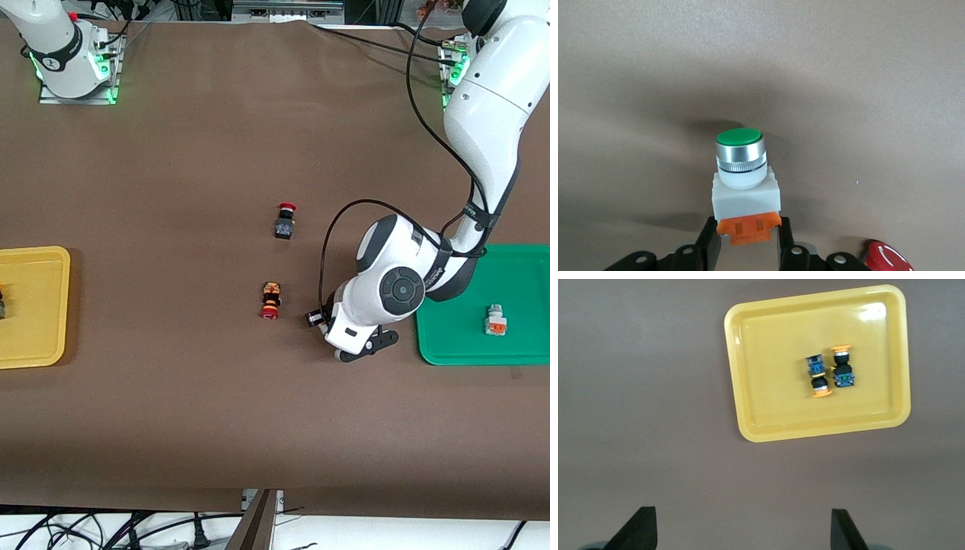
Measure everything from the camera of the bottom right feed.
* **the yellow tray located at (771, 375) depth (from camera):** 59.3 cm
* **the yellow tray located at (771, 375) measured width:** 33.7 cm
